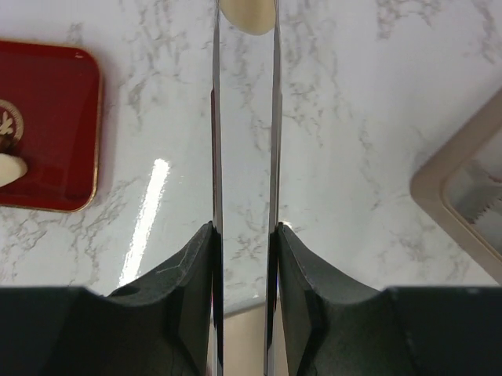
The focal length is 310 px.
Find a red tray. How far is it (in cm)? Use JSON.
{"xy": [51, 84], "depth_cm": 32.1}
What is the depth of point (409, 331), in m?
0.033
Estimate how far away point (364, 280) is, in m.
0.326
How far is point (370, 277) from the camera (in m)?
0.326
